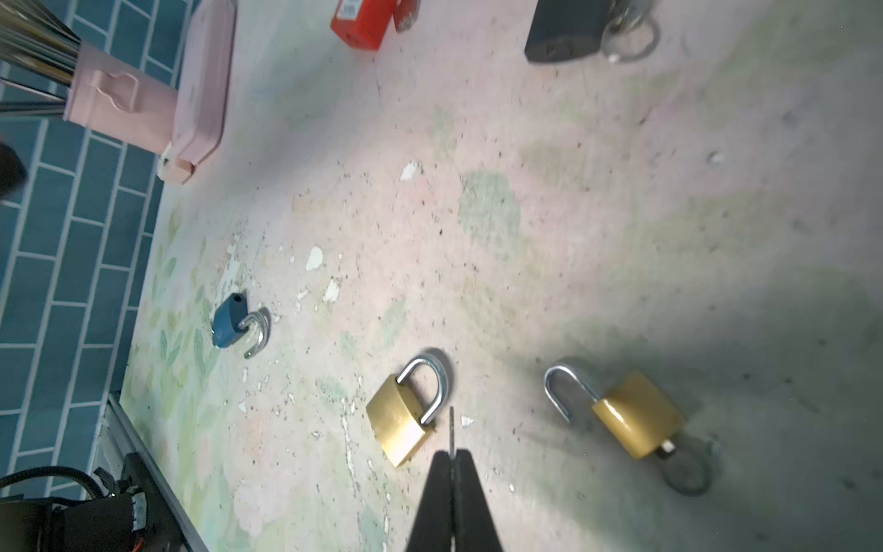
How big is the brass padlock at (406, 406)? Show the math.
Physical size ≈ 5.2 cm
Edge pixels: (379, 441), (442, 363)
Apparent size = √((442 − 379)² + (441 − 363)²) = 100 px
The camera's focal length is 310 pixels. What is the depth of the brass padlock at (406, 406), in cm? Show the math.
Distance from the camera = focal length × physical size / apparent size = 310 × 5.2 / 100 = 16.1 cm
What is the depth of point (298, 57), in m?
0.298
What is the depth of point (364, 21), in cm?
21.0
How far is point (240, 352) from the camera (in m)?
0.287
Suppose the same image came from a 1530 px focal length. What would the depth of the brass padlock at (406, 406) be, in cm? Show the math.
Distance from the camera = focal length × physical size / apparent size = 1530 × 5.2 / 100 = 79.6 cm
